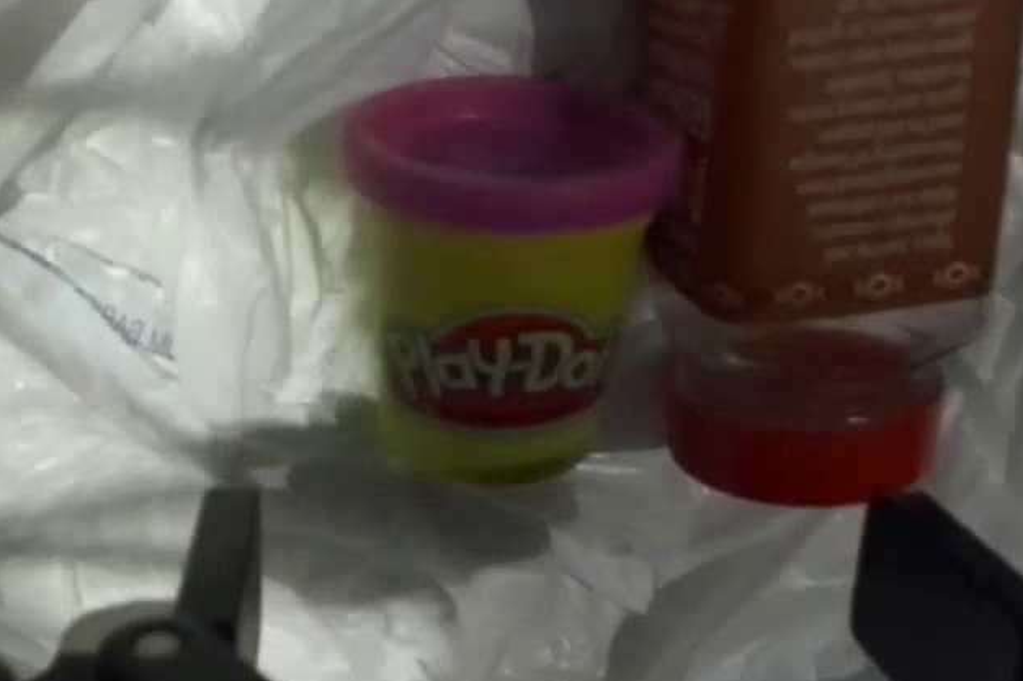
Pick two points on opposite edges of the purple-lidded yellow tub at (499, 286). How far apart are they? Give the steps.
Real size ≈ 6.6 cm
Opposite edges: (512, 75), (512, 482)
Size in pixels = 482 − 75 = 407 px
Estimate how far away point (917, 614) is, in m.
0.14
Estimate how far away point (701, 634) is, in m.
0.24
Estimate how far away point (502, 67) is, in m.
0.20
